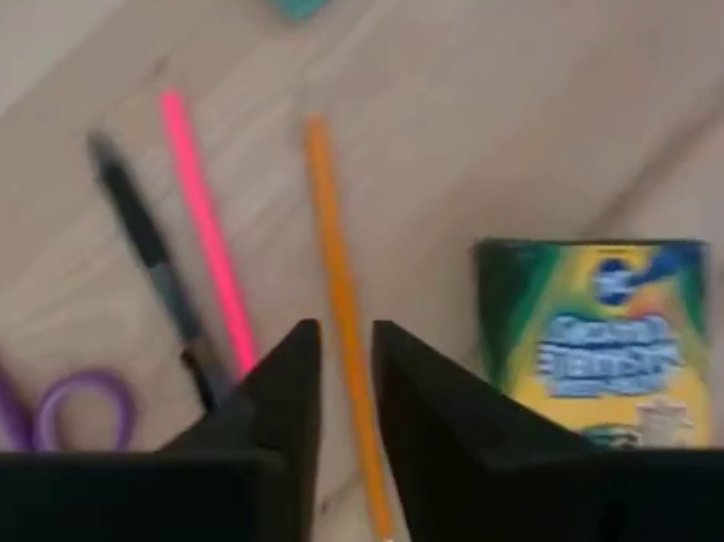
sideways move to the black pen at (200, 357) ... Left 5 centimetres.
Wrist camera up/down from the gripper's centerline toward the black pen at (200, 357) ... Down.
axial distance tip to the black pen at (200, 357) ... 7 centimetres.
